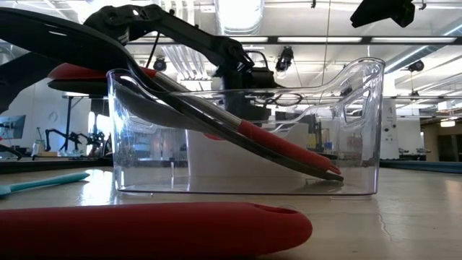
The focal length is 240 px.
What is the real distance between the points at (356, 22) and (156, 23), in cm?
39.6
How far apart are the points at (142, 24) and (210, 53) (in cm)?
16.0
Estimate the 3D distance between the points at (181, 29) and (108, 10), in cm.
14.1
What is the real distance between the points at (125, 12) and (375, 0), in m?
0.450
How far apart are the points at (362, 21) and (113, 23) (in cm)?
46.2
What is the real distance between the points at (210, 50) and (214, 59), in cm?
3.3
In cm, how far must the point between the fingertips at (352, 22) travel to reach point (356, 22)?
1.0
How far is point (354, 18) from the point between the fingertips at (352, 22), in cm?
1.3
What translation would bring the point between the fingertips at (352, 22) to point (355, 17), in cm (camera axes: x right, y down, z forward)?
-0.2, -0.3, -1.4
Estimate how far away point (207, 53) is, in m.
0.550
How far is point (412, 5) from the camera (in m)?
0.432
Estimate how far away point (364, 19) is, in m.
0.432
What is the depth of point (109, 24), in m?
0.437
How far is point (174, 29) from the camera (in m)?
0.507
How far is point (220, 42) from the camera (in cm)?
53.3
